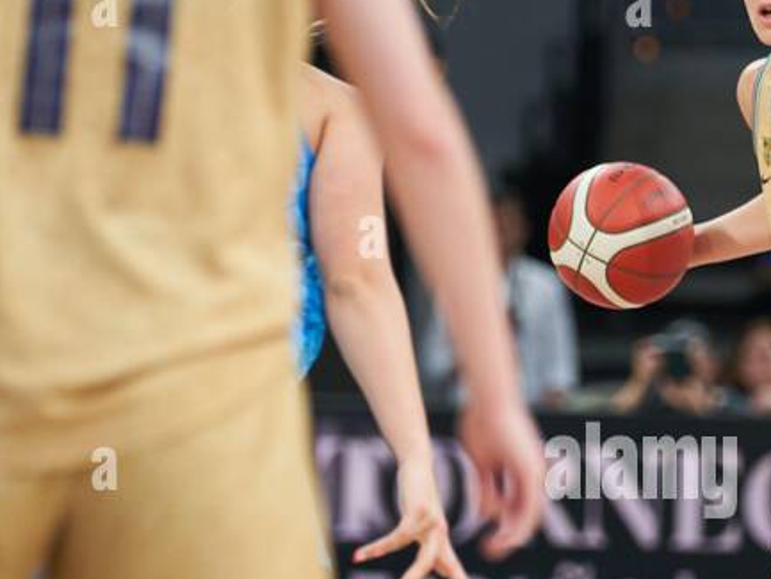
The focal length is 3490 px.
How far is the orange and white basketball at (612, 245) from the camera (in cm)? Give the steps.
Edge pixels: (620, 161), (620, 310)
Physical size: about 28.4 cm
Apparent size = 310 - 161 = 149 px
Distance = focal length * physical size / apparent size = 3490 * 28.4 / 149 = 665.2 cm
